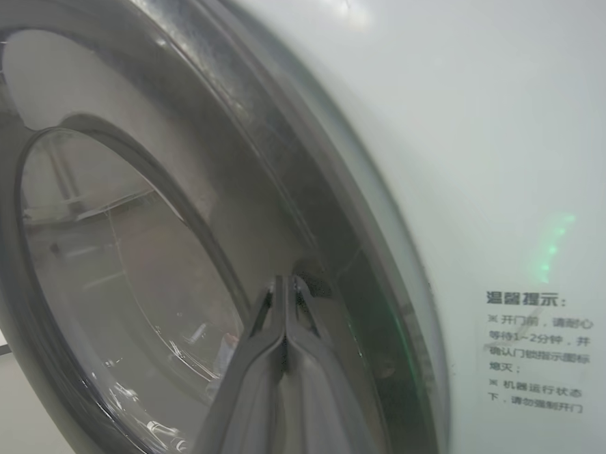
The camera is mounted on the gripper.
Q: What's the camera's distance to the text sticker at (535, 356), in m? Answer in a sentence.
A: The range from the camera to the text sticker at (535, 356) is 0.123 meters.
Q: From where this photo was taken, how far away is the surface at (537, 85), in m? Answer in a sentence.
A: The photo places the surface at (537, 85) at a depth of 0.102 meters.
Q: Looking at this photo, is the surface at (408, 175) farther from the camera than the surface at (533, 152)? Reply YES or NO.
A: YES
